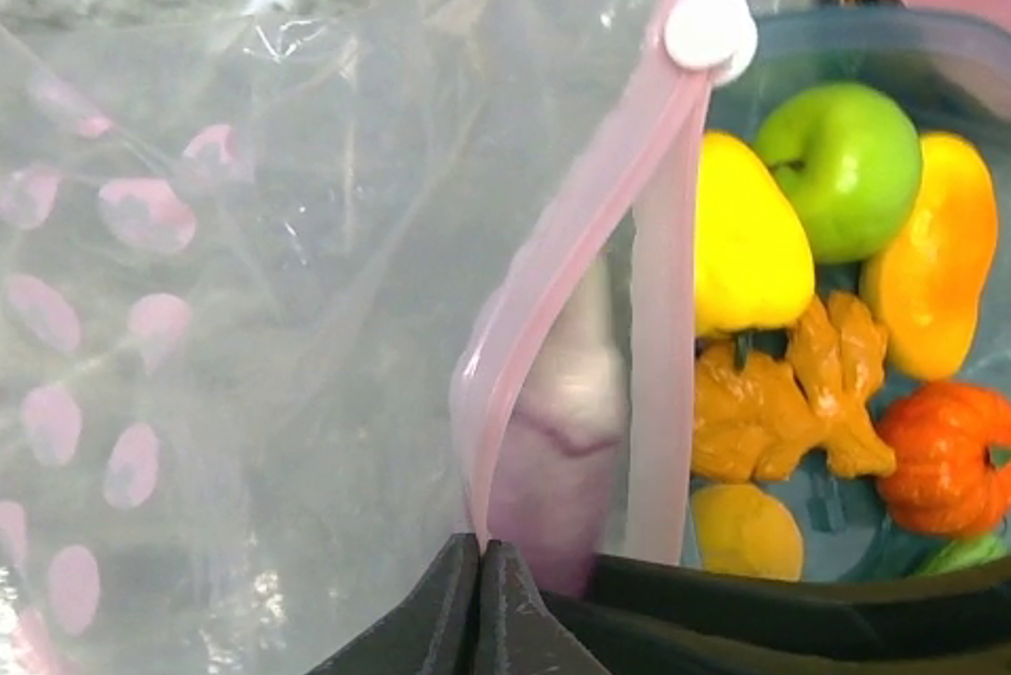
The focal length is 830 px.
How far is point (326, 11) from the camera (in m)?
0.351
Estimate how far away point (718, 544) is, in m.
0.361
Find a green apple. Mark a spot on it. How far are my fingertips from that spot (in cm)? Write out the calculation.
Where the fingertips would meet: pixel (486, 559), depth ≈ 14.9 cm
Green apple: pixel (840, 147), depth ≈ 35.3 cm
Ahead = object depth − fingertip depth = 35.3 − 14.9 = 20.4 cm
Right of the fingertips ≈ 14.4 cm
Down from the fingertips ≈ -15.2 cm
Total distance = √(ahead² + right² + down²) = √(20.4² + 14.4² + (-15.2)²) = 29.2 cm
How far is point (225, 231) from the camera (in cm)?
33.9
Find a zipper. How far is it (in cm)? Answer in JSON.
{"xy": [637, 168], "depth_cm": 14.5}
